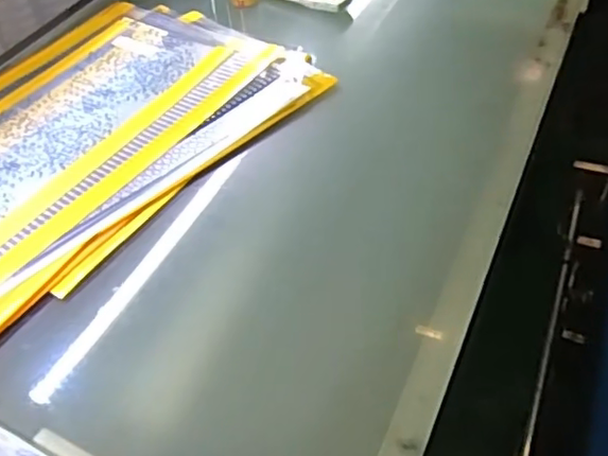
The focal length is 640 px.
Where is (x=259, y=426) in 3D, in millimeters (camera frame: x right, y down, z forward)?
(-39, 169, 562)

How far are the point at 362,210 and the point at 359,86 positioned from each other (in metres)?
0.223

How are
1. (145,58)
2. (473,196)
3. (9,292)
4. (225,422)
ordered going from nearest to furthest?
(225,422)
(9,292)
(473,196)
(145,58)

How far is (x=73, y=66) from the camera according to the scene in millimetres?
906

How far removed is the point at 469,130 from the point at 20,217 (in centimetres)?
52.8

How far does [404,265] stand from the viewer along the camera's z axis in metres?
0.643

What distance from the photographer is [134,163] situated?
2.452 feet

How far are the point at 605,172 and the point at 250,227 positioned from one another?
496 millimetres

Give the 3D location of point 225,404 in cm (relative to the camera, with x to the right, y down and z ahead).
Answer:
(-7.0, 15.5, 57.4)

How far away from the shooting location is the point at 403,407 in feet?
1.786

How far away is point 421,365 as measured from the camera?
57.0 centimetres

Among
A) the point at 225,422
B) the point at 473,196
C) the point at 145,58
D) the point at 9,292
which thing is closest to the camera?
the point at 225,422

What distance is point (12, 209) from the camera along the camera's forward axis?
0.707 meters

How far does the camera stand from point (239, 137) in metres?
0.778

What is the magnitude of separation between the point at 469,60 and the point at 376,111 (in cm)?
17.8

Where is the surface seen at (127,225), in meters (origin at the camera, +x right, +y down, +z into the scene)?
(-0.192, -0.003, 0.682)

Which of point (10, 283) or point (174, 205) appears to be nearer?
point (10, 283)

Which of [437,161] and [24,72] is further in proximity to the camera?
[24,72]

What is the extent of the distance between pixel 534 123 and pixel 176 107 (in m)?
0.441

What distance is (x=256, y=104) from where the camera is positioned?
2.673 feet

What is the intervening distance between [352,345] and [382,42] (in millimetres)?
599

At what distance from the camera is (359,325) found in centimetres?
60.6

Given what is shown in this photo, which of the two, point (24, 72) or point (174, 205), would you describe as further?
point (24, 72)
